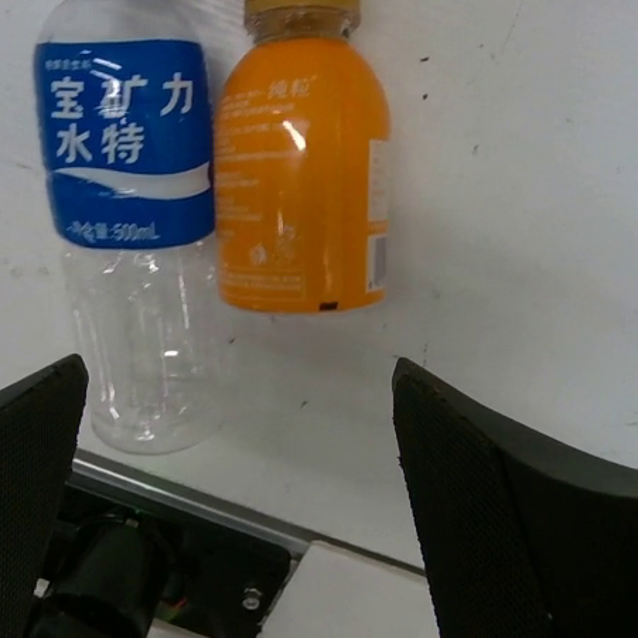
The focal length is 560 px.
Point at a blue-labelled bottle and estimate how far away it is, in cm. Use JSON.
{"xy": [120, 71], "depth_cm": 17.4}
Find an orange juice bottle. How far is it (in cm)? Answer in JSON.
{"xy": [303, 118], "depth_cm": 17.1}
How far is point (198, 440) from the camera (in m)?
0.313
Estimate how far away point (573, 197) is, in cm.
22.9
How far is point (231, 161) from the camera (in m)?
0.184
